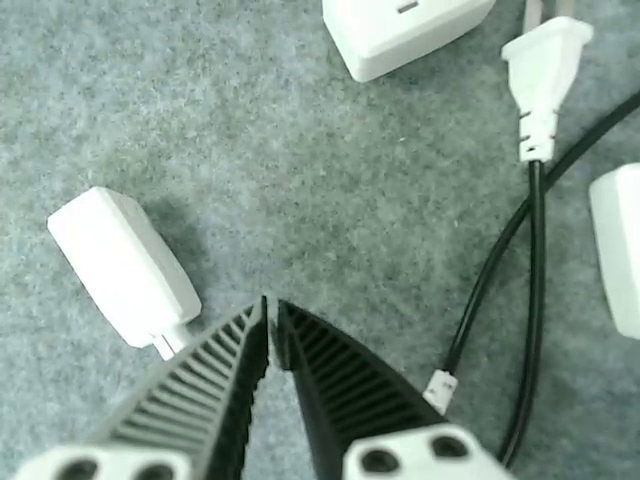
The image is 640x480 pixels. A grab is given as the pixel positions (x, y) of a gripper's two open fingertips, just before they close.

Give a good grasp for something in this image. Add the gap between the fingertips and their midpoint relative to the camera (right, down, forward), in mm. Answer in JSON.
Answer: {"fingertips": [[57, 274], [242, 269]], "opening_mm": 67, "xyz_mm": [-58, 11, 156]}

